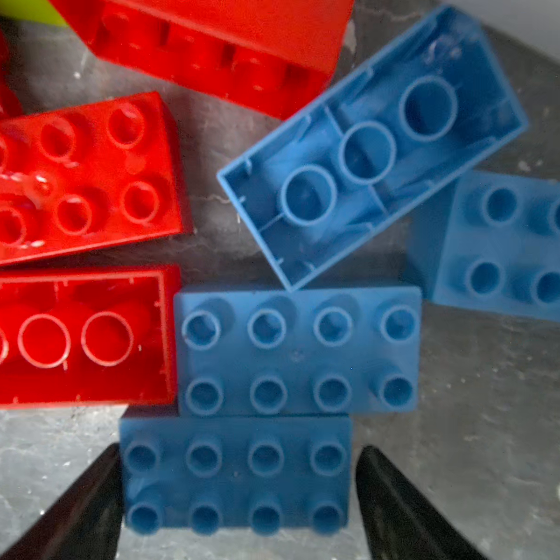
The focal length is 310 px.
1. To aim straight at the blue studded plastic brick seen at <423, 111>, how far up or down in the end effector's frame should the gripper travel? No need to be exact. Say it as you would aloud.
Up three inches.
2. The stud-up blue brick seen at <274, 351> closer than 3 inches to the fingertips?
Yes.
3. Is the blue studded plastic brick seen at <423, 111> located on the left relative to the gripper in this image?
No.
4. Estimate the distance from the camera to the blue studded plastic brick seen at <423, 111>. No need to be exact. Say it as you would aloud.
Three inches.
